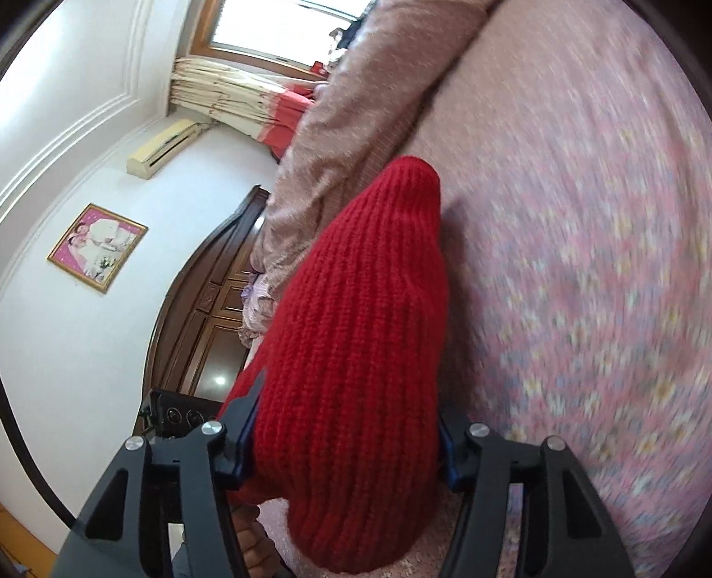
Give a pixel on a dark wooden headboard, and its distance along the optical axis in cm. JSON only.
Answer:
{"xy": [197, 311], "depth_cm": 137.3}

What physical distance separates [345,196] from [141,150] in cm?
223.4

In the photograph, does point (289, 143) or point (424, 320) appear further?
point (289, 143)

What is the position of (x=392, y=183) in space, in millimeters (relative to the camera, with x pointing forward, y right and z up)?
(169, 24, 69)

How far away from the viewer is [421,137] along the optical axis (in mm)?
346

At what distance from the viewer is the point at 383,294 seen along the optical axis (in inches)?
4.16

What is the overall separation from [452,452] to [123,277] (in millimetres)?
1868

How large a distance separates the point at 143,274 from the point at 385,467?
181.8 centimetres

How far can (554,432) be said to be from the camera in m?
0.07

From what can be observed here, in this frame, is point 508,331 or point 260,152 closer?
point 508,331

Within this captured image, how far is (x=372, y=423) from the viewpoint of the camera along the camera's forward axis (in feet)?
0.25

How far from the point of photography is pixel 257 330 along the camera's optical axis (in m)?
1.06

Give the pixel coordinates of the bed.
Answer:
(580, 221)

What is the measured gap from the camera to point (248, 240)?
1814mm

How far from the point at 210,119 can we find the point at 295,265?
2.73 meters

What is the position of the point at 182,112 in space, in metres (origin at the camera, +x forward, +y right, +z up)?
(2.125, -1.865, 1.988)

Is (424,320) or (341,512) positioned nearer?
(341,512)

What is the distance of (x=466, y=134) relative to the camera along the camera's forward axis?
229 mm

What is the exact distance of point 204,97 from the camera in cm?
195.6
